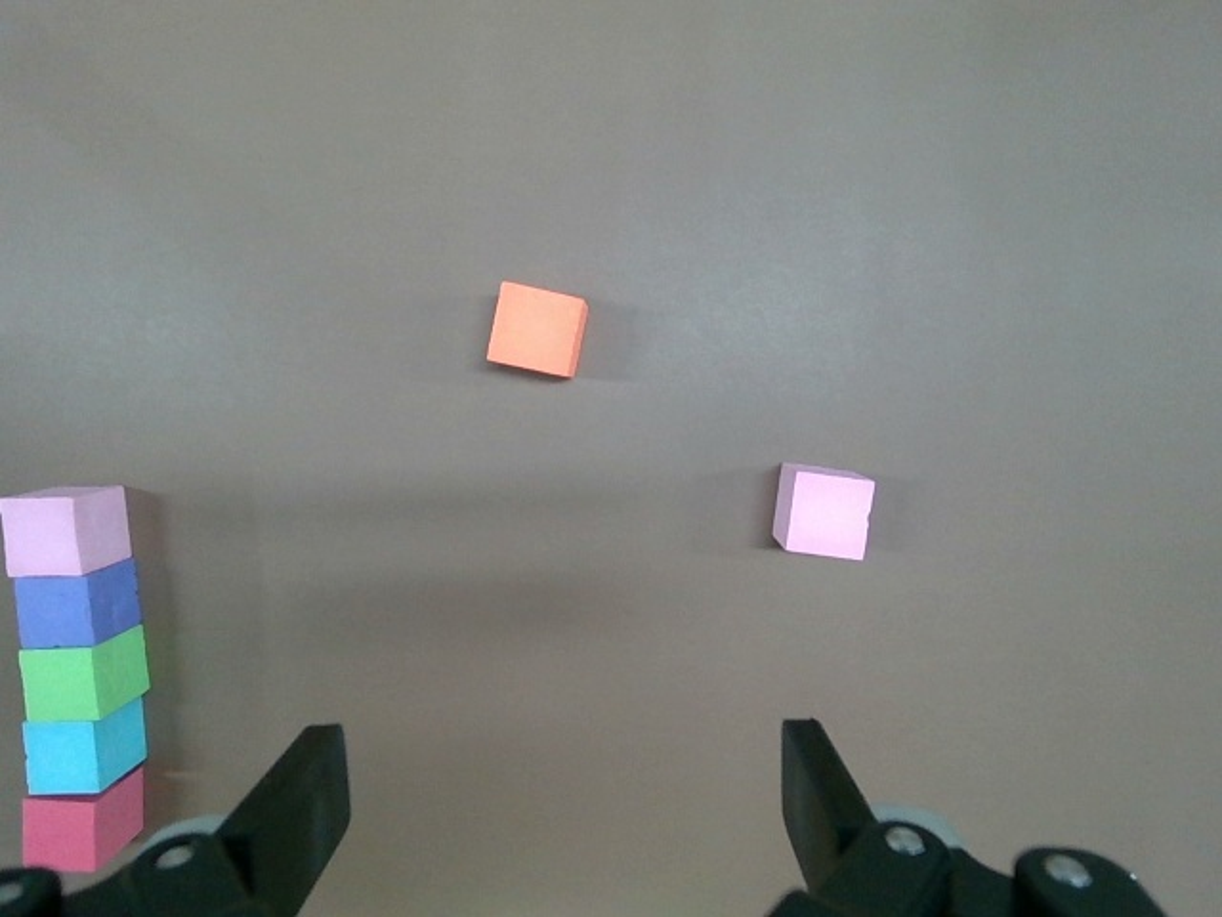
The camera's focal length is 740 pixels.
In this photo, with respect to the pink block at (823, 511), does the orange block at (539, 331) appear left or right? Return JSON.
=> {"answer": "left"}
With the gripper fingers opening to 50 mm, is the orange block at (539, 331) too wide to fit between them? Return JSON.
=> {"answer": true}
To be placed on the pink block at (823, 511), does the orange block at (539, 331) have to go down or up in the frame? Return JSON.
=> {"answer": "down"}
